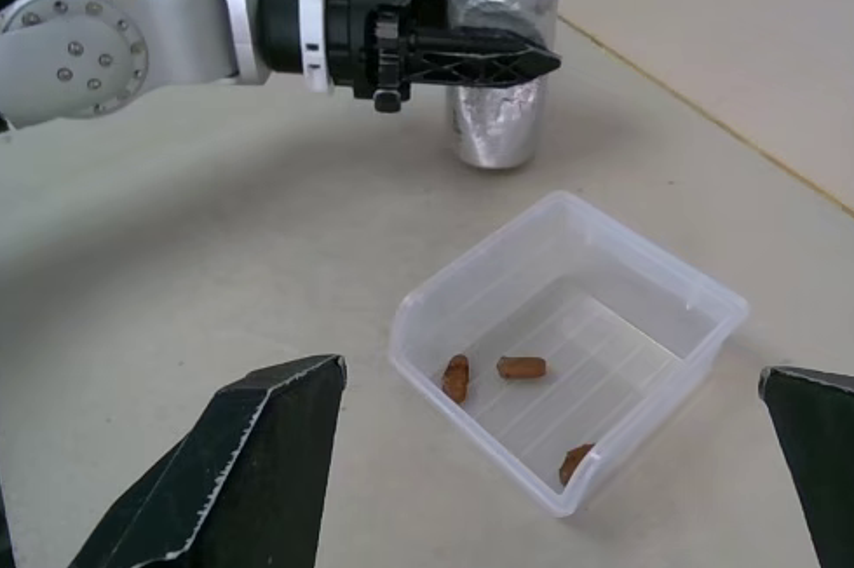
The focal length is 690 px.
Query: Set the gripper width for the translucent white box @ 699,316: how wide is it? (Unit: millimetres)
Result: The translucent white box @ 699,316: about 105 millimetres.
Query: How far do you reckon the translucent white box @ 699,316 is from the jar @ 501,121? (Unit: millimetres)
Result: About 144 millimetres apart.
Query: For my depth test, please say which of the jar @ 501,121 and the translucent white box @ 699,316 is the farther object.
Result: I'd go with the jar.
